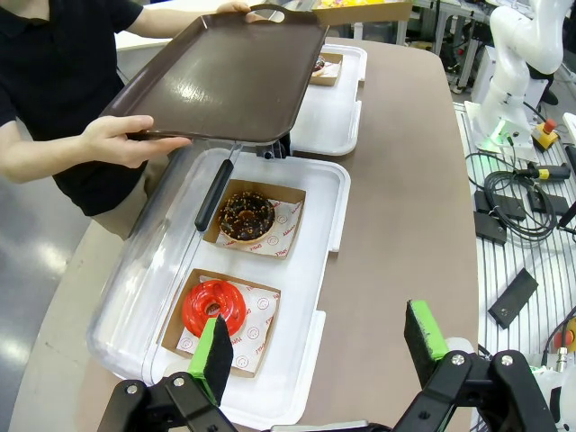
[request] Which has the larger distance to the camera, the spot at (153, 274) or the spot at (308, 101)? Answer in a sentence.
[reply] My answer is the spot at (308, 101).
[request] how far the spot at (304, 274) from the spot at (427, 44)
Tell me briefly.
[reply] About 273.2 cm, straight-line.
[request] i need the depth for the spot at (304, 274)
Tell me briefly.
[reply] Maybe 49.2 cm.
